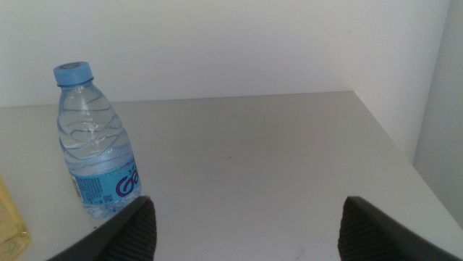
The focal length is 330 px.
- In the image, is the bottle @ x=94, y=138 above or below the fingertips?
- above
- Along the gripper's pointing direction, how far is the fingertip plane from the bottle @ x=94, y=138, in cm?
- 18.5 centimeters
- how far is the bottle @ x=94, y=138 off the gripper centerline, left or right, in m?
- left: 0.136 meters
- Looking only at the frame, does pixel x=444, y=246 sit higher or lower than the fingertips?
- lower
